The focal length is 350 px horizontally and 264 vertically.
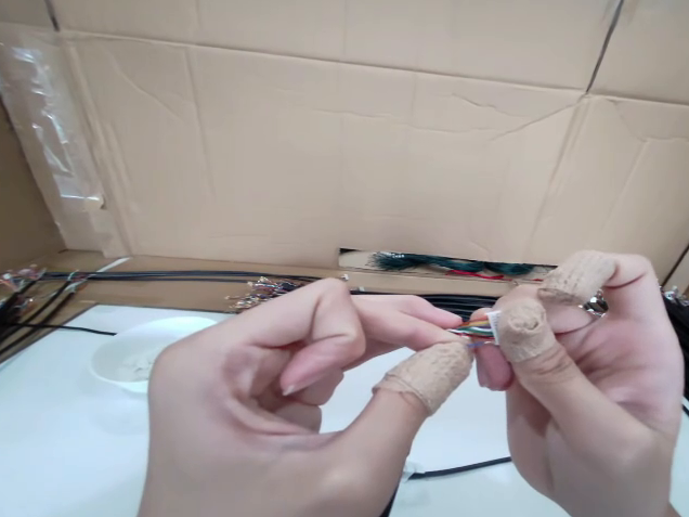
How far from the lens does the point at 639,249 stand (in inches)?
22.29

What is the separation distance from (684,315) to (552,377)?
2.001 ft

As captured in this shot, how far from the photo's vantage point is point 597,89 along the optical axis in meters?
0.43

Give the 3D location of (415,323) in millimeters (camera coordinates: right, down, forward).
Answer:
(24, 29, 114)

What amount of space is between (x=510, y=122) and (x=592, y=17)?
0.19 metres

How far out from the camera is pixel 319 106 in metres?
0.52

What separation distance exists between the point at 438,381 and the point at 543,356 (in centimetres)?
3.5

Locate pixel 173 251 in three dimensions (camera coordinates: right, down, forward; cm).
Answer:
(-30.5, -2.0, 73.4)

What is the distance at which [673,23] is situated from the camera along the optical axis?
36.5 centimetres

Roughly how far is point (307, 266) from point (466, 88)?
484mm

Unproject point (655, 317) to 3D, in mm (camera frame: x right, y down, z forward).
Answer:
(102, 26, 98)

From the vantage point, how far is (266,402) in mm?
118

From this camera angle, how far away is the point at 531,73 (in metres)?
0.43

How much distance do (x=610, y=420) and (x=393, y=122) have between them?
0.54 m

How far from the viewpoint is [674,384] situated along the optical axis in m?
0.09

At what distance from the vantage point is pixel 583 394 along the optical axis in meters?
0.09

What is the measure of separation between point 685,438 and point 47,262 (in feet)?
3.23

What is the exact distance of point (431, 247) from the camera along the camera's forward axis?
0.63 metres
